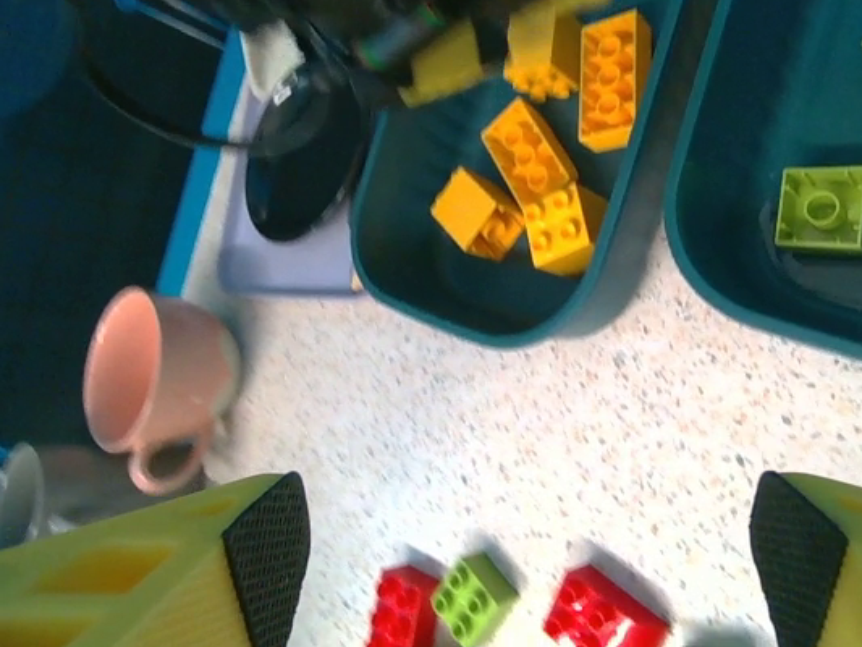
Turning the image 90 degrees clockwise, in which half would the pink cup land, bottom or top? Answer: Top.
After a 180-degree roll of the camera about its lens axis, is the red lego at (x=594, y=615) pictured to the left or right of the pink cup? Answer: Left.
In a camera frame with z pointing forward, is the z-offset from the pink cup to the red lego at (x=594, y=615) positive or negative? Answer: Negative.
